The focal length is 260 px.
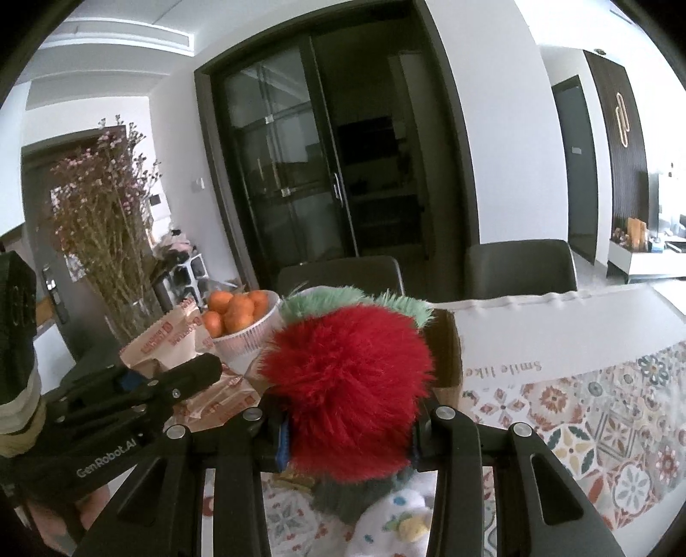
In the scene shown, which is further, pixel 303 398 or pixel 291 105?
pixel 291 105

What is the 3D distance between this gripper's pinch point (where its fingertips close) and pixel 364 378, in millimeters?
53

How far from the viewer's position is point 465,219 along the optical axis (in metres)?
1.32

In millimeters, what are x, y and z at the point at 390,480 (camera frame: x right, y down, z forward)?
(42, 177, 204)

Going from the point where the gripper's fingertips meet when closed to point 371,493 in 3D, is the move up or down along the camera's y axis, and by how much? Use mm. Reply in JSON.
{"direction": "down", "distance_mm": 159}

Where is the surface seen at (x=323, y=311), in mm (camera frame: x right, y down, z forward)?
(-8, 6, 94)

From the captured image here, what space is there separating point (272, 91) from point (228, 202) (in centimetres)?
80.3

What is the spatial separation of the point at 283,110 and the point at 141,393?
1.72 m

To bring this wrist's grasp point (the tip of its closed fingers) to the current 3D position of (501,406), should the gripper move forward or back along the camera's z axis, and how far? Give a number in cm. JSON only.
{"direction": "forward", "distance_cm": 19.1}

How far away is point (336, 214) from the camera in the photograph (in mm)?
1536

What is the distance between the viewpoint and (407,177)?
57.17 inches

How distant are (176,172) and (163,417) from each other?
2086mm

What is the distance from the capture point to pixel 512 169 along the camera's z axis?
1069 millimetres

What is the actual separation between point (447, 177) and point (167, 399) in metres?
1.64

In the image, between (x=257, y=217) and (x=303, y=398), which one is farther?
(x=257, y=217)

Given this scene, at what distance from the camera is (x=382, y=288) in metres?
0.68

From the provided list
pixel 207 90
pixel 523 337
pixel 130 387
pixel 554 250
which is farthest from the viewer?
pixel 207 90

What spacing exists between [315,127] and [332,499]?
1636 millimetres

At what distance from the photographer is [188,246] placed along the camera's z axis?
1683mm

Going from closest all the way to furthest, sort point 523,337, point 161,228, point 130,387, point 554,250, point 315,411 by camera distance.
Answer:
point 315,411
point 130,387
point 523,337
point 554,250
point 161,228

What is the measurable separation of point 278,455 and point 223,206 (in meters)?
1.82

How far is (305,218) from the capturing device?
1.61m

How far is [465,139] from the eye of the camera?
3.511ft

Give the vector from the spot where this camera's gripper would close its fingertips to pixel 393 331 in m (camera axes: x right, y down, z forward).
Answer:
(0.015, -0.024, -0.039)

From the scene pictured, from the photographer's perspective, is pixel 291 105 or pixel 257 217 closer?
pixel 291 105

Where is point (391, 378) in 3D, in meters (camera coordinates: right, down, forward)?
(0.014, 0.026, 0.080)

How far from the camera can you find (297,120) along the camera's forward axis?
1.32 meters
